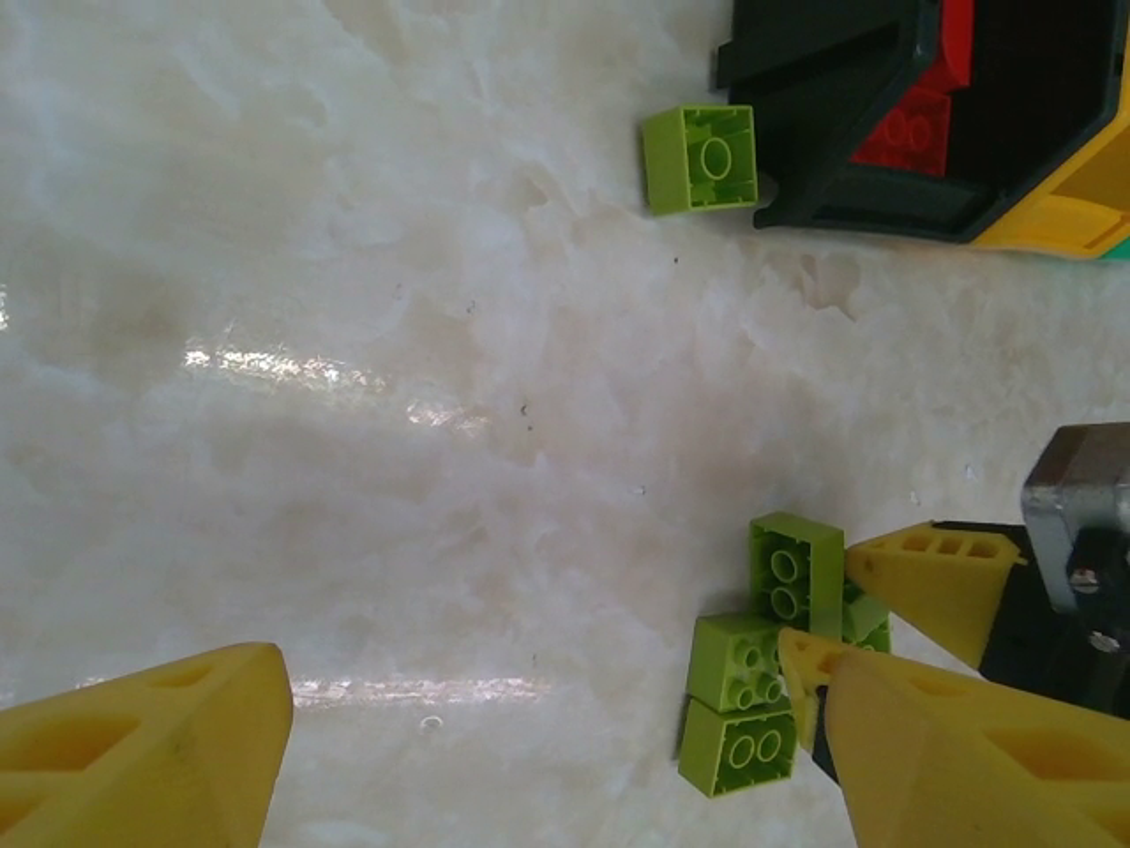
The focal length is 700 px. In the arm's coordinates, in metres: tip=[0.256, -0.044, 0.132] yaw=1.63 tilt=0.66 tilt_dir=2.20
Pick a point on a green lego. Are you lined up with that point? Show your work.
Green lego: at (700, 159)
Going straight down, the gripper lands at: (321, 508)
Offset right in the picture ≈ 0.114 m
Offset up in the picture ≈ 0.105 m
Picture right, in the arm's axes = (cos(yaw), sin(yaw)) = (cos(1.63), sin(1.63)) = (-0.059, 0.998)
Picture up, in the arm's axes = (-sin(yaw), cos(yaw)) = (-0.998, -0.059)
Move = offset right × picture right + offset up × picture up = 0.114 × (-0.059, 0.998) + 0.105 × (-0.998, -0.059) = (-0.112, 0.108) m
New position = tip + move = (0.256, -0.044) + (-0.112, 0.108) = (0.144, 0.064) m
Length of the move = √((-0.112)² + 0.108²) = 0.156 m
Lined up (within 0.02 m)? 0.156 ≥ 0.02, so no
